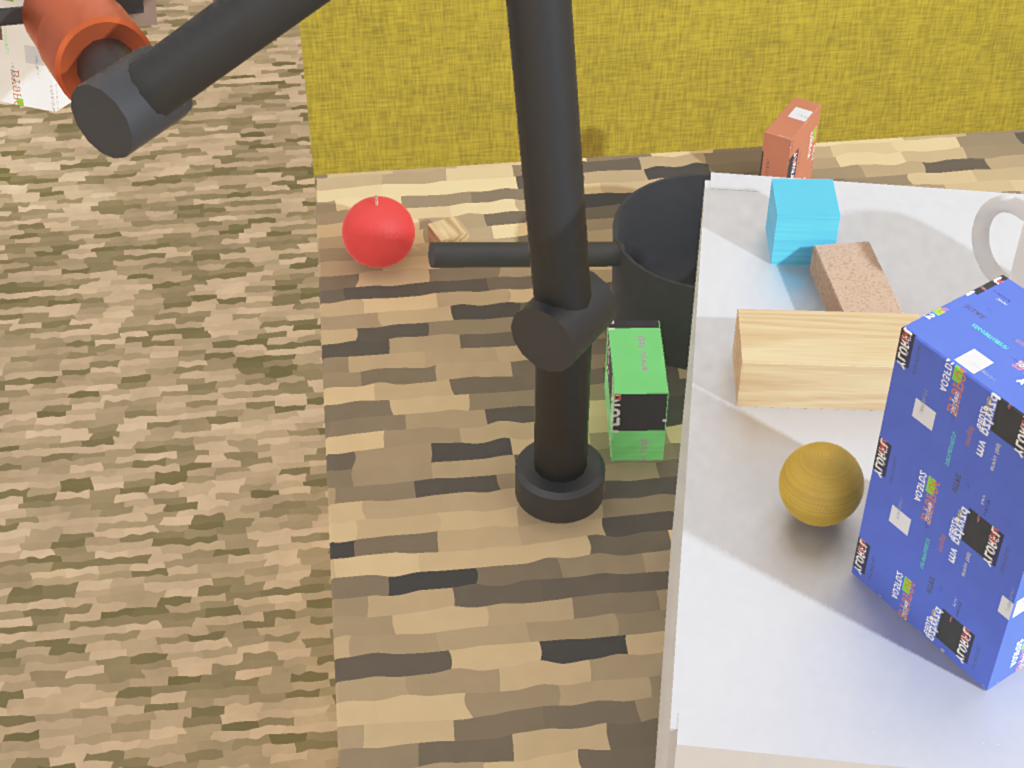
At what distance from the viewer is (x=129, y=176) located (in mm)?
2754

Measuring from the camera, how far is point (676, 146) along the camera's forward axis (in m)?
2.07

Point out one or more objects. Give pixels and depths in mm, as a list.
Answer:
- block [815,358]: 895 mm
- box [636,390]: 1337 mm

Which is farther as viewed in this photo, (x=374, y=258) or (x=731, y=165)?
(x=731, y=165)

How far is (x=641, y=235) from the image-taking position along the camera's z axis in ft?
5.07

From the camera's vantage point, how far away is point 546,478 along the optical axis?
132.0 cm

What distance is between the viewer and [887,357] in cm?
89.6

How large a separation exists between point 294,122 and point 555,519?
1697mm

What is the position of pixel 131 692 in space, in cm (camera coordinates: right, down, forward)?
(-45.1, 36.5, 196.9)

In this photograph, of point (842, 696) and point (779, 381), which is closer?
point (842, 696)

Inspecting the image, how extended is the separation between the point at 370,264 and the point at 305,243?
1.08m

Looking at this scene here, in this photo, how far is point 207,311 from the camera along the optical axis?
249.4 centimetres

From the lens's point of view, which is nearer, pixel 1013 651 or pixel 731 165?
pixel 1013 651

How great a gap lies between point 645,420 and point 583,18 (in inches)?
28.98

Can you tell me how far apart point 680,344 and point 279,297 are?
3.872 ft

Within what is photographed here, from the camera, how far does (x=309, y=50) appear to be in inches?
75.64

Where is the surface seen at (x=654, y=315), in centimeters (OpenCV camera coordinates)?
(12.4, -6.0, 144.6)

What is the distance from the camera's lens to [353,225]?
1.54 m
